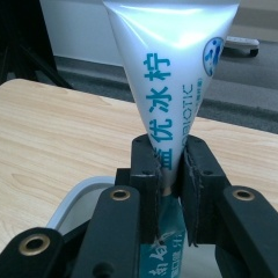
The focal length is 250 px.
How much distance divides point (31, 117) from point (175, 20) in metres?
0.37

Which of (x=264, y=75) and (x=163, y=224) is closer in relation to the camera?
(x=163, y=224)

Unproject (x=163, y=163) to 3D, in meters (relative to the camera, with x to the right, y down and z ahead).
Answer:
(0.009, 0.009, 0.090)

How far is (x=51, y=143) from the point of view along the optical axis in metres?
0.35

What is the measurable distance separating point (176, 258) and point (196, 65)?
0.236ft

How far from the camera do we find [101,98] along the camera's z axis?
0.42 metres

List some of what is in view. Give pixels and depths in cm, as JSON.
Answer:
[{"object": "white toothpaste tube", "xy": [171, 70], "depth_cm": 7.2}, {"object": "pale grey cup", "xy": [74, 205], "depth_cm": 16.4}]

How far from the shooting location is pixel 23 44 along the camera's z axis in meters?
1.27

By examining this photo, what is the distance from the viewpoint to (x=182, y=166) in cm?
9.2

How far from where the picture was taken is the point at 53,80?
1352mm

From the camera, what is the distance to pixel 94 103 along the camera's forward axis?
1.342 feet

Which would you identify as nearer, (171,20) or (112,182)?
(171,20)

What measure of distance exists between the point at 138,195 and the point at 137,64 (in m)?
0.04

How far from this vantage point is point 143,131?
0.36 metres

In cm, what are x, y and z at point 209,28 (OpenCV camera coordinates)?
(2.0, -3.1, 6.9)

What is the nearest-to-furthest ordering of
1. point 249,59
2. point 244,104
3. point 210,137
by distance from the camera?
1. point 210,137
2. point 244,104
3. point 249,59

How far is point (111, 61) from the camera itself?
1475mm
